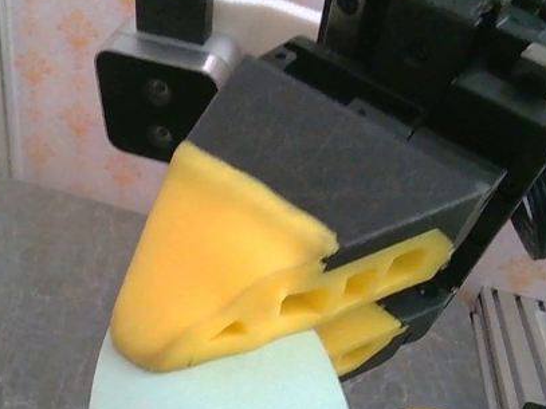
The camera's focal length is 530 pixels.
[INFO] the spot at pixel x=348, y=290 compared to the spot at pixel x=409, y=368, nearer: spot at pixel x=348, y=290
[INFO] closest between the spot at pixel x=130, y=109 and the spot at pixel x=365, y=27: spot at pixel x=365, y=27
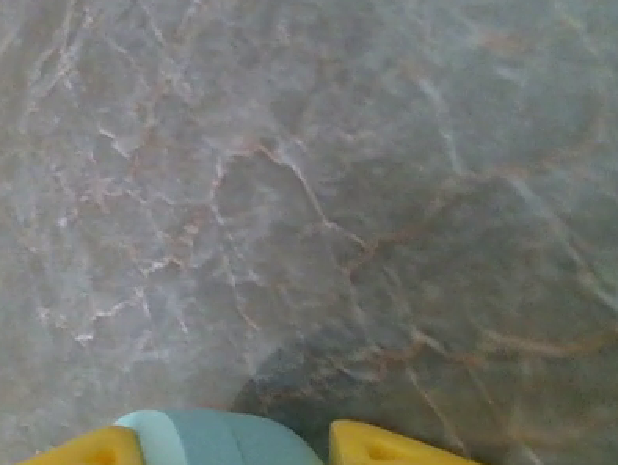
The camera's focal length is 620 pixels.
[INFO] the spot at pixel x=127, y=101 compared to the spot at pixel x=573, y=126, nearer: spot at pixel x=573, y=126
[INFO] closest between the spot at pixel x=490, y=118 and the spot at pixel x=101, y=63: spot at pixel x=490, y=118
